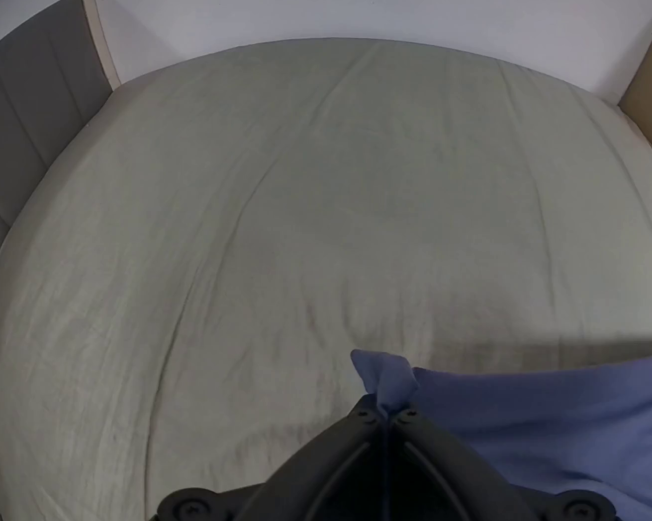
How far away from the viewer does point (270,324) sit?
Point (270,324) appears at a camera distance of 7.3 in.
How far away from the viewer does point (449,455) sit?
Point (449,455) appears at a camera distance of 2.2 in.
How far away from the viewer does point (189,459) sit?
Point (189,459) appears at a camera distance of 5.6 in.
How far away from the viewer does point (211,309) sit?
Point (211,309) appears at a camera distance of 7.7 in.
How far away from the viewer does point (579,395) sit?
Point (579,395) appears at a camera distance of 4.1 in.
